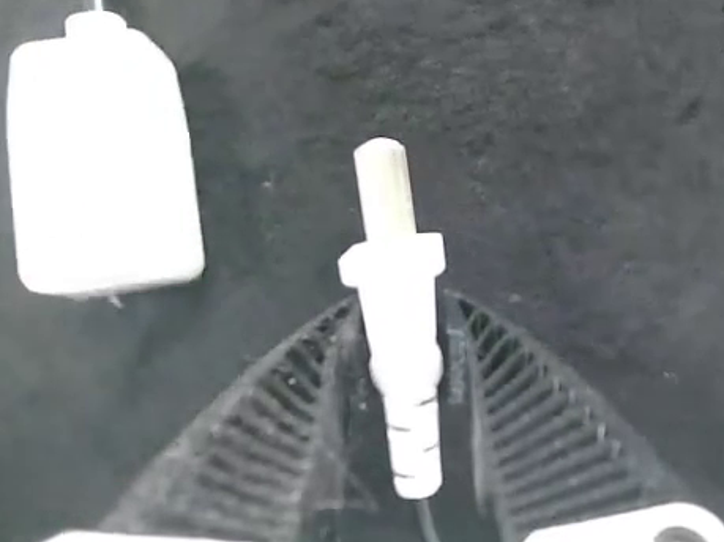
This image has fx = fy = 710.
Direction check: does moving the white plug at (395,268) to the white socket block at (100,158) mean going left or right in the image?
left
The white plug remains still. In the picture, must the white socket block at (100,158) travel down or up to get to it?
down
